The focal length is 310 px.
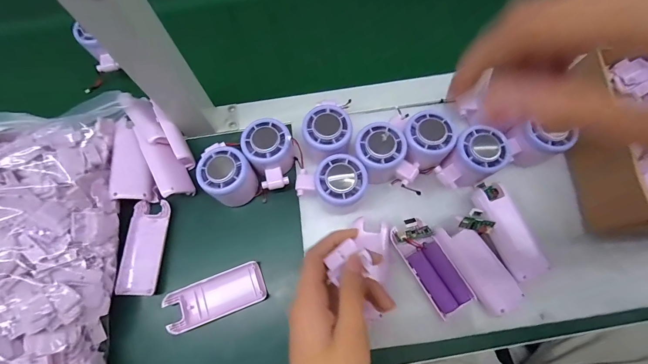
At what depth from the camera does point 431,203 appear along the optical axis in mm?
371

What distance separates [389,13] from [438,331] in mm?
692

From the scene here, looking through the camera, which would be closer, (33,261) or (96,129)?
(33,261)

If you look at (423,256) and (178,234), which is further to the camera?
(178,234)

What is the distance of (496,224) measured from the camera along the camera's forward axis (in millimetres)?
339

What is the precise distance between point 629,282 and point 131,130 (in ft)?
1.922

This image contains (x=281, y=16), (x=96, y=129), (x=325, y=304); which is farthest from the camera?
(x=281, y=16)

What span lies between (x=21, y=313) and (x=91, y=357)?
0.246 feet

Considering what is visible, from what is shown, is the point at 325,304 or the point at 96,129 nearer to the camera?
the point at 325,304

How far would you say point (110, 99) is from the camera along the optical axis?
1.253ft

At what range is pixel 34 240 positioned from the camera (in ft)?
0.946

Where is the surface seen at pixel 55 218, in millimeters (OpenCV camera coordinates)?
(-262, 36, 303)

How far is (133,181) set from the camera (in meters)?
0.357

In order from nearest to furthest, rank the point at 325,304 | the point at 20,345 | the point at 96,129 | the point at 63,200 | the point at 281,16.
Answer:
the point at 325,304 → the point at 20,345 → the point at 63,200 → the point at 96,129 → the point at 281,16

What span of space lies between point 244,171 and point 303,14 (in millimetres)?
620

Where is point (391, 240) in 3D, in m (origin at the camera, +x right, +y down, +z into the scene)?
(0.074, 0.064, 0.343)

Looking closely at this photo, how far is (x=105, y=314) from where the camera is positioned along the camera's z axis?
12.45 inches

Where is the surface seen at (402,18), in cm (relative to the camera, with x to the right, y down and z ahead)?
(18.4, -38.2, 72.4)

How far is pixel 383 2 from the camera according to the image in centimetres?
73.2

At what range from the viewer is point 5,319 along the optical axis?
0.868 feet

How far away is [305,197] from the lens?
14.57 inches

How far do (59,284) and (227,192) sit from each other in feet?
0.560

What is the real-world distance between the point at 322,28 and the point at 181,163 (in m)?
0.593
